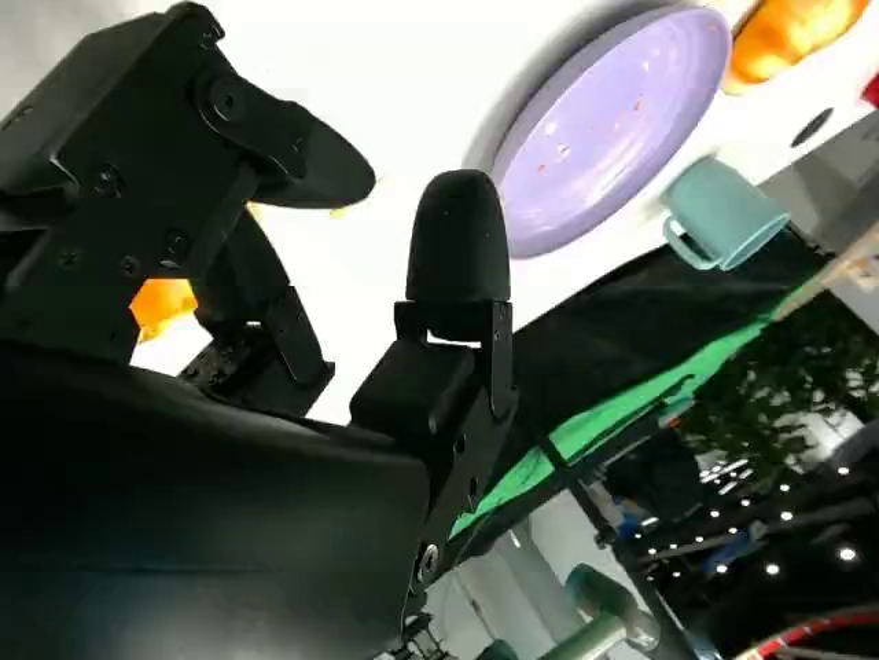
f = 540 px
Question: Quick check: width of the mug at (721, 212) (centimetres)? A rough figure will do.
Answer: About 12 centimetres.

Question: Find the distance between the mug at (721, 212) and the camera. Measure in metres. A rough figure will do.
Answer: The mug at (721, 212) sits about 0.52 metres away.

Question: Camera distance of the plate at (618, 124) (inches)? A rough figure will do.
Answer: Depth: 15 inches.

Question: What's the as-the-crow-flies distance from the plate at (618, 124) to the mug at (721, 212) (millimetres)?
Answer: Just about 214 millimetres.

